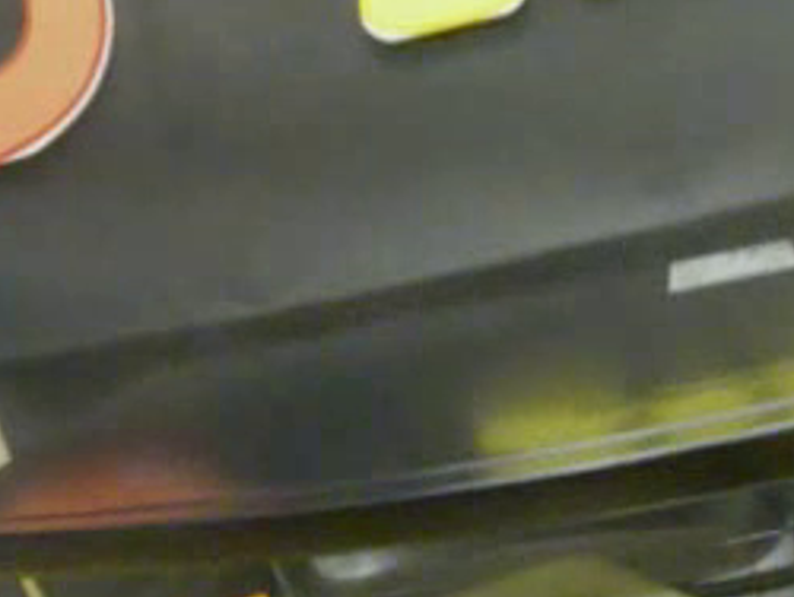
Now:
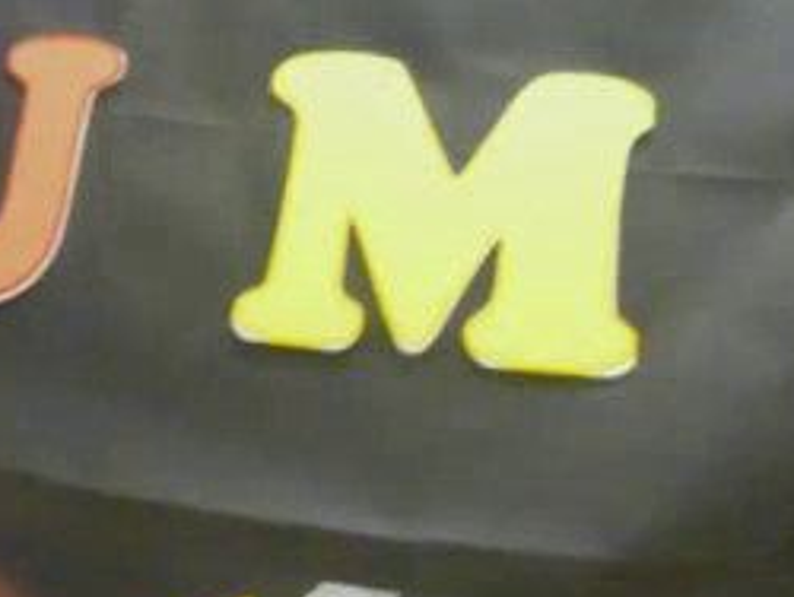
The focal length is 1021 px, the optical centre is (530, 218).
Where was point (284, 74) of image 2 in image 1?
out of view
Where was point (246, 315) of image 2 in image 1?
[380, 11]
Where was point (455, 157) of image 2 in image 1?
out of view
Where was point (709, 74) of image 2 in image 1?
out of view
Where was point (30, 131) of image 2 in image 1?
out of view
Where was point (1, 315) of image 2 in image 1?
[75, 142]
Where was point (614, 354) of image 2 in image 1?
out of view
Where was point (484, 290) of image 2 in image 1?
out of view
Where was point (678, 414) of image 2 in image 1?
out of view
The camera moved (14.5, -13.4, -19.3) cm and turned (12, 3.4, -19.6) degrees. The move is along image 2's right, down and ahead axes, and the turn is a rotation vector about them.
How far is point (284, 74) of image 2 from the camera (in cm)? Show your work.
Same point in image 1: out of view, so can't triangulate
Depth: about 88.7 cm
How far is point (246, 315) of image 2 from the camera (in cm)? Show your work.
Same point in image 1: (380, 11)
Lens distortion: too large to triangulate
Depth: about 84.0 cm
